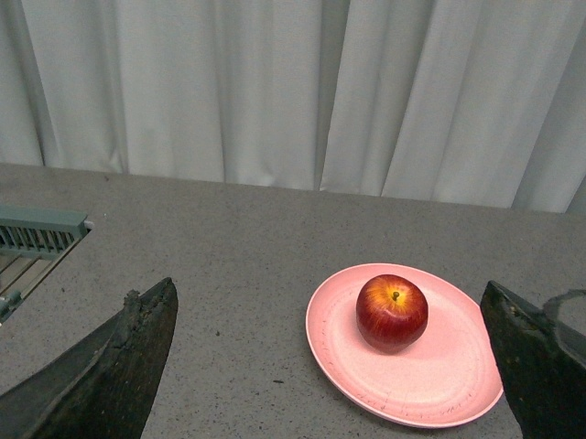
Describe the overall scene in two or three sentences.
A red apple sits on a round pink plate on a dark grey speckled tabletop, with a greenish slatted rack partly in view at the left edge. Pale grey curtains hang behind the table. Dark gripper fingers reach in from the lower left and the right.

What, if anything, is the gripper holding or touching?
The gripper does not appear to be holding anything.

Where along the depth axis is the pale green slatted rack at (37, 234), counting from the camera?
Estimated at 25.0 inches.

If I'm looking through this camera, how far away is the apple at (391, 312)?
Roughly 15.2 inches.

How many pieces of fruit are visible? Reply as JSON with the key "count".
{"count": 1}

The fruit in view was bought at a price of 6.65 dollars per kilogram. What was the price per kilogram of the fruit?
6.65 dollars per kilogram

